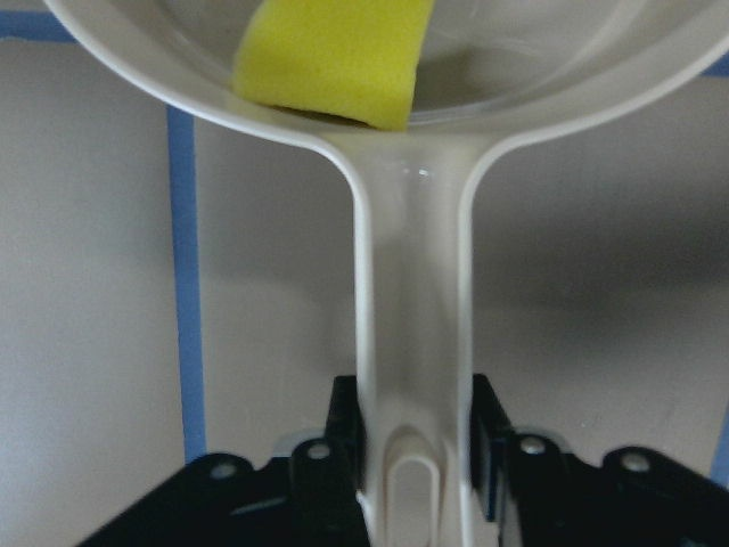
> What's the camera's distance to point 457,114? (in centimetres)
18.1
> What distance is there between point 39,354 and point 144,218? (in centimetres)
7.9
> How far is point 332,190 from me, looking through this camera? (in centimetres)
20.8
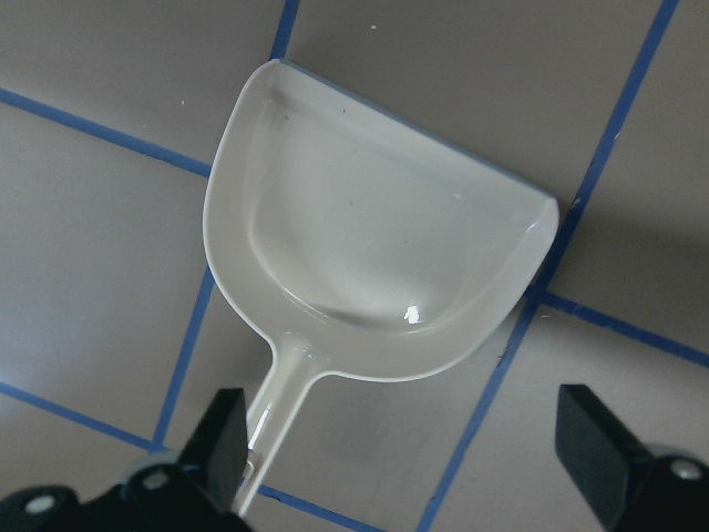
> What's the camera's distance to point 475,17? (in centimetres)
35.1
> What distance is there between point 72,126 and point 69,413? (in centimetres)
23.9
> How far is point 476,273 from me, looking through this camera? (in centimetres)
37.4
